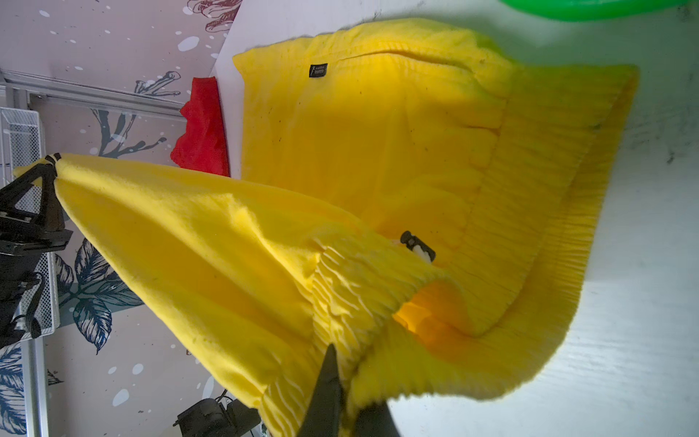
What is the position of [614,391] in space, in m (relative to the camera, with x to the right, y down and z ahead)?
(0.160, 0.100, 0.147)

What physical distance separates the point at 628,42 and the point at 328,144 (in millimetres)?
237

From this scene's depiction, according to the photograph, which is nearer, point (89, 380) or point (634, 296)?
point (634, 296)

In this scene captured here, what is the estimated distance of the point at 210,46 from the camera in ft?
1.991

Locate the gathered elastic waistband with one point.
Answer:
(340, 302)

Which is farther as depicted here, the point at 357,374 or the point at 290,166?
the point at 290,166

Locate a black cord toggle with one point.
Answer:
(416, 245)

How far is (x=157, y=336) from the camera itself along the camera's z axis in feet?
2.257

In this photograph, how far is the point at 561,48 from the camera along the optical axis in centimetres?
14.9

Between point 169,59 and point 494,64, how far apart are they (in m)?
0.767

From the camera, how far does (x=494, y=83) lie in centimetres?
16.8

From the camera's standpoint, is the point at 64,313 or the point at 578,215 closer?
the point at 578,215

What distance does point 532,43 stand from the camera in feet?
0.519

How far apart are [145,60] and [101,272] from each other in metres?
0.522

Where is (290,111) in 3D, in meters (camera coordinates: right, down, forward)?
(-0.082, -0.137, 0.347)

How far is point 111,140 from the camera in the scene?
690mm

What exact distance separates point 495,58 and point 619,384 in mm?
204

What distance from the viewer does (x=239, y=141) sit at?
1.735 ft

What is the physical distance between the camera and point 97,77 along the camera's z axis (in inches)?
24.88
